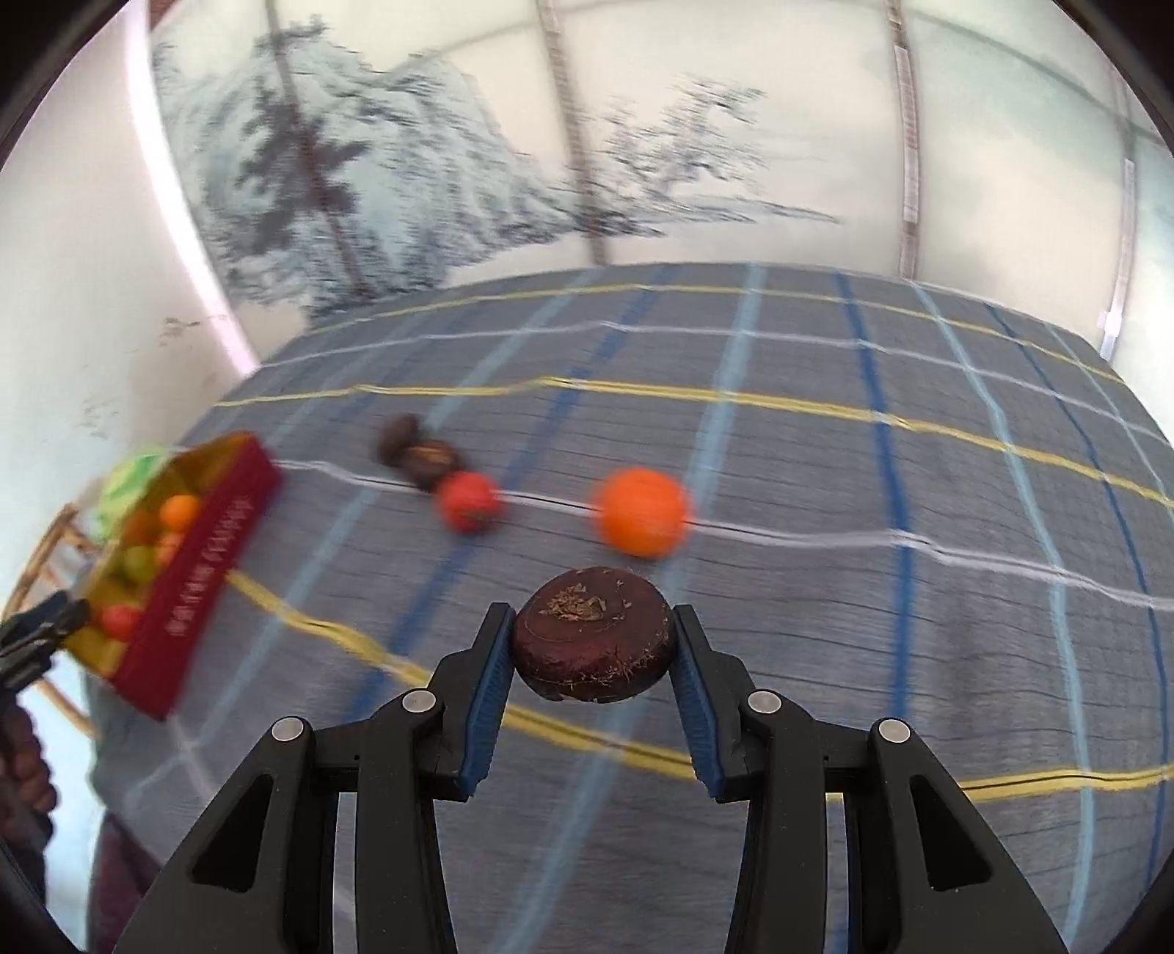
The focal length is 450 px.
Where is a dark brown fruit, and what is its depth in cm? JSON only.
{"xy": [593, 637], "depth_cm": 10.0}
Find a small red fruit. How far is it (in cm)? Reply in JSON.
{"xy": [467, 498], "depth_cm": 21.9}
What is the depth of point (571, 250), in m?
0.661
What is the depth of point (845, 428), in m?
0.239
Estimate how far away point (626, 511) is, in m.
0.186
